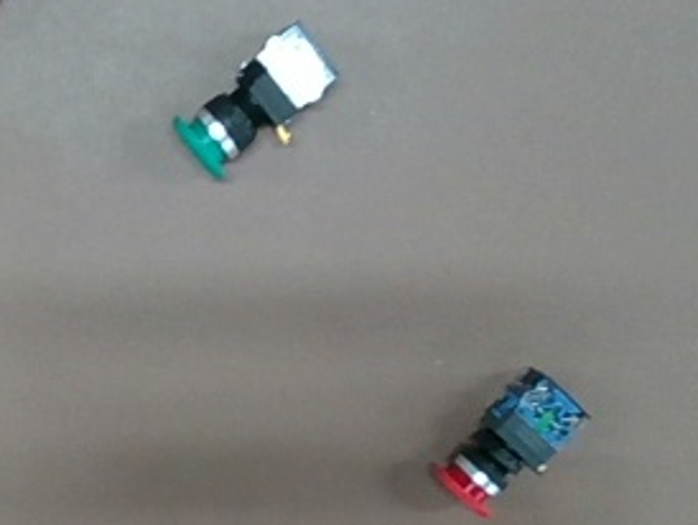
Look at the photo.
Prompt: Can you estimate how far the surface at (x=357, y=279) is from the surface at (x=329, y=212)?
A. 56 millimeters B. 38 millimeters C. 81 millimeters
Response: B.

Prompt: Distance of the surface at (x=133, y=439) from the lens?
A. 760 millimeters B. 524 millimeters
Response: B.

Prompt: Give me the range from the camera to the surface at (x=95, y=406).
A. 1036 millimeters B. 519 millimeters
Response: B.

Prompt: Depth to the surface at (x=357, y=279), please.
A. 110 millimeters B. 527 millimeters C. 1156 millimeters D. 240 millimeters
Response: B.

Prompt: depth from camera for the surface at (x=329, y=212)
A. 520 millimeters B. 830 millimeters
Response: A.

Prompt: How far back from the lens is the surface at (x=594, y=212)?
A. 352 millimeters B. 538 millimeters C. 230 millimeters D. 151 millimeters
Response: B.

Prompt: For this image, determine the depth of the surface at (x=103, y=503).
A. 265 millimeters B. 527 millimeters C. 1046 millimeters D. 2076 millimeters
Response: B.

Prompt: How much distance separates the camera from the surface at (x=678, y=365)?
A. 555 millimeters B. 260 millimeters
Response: A.

